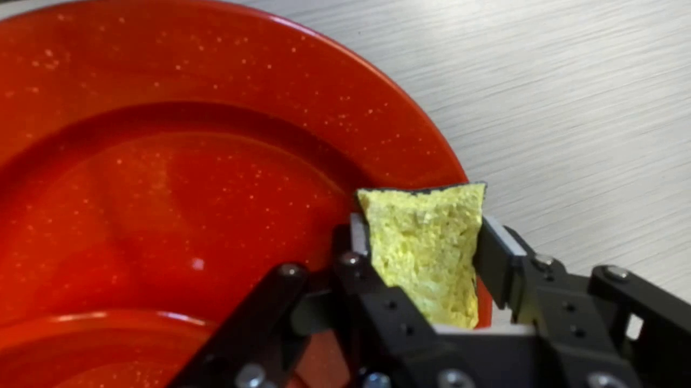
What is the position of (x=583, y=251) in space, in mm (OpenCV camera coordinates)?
(131, 32, 218)

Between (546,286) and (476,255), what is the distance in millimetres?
55

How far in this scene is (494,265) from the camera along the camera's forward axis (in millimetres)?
145

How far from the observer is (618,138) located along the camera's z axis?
0.21 m

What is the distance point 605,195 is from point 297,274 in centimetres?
18.6

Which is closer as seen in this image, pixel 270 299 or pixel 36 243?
pixel 270 299

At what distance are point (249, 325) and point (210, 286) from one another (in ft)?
0.27

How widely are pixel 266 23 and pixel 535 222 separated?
0.16 meters

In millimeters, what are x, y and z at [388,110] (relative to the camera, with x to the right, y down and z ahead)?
(17, -33, 154)

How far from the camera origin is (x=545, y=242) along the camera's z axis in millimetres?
211

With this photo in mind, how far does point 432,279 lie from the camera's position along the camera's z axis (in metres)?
0.15

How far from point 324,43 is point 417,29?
5.5 cm

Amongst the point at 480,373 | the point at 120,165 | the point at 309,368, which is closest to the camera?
the point at 480,373

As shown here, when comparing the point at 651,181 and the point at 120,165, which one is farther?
the point at 651,181

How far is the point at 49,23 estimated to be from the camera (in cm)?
12.5

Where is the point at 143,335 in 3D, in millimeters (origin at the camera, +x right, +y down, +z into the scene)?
(-83, 59, 165)

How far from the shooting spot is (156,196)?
0.516ft

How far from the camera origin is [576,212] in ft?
0.70

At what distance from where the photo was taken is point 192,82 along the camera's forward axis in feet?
0.47

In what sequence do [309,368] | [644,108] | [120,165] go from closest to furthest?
1. [120,165]
2. [309,368]
3. [644,108]

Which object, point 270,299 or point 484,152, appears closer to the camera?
point 270,299

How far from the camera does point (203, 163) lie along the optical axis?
15.7 centimetres

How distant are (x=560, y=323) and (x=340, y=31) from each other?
0.14 metres
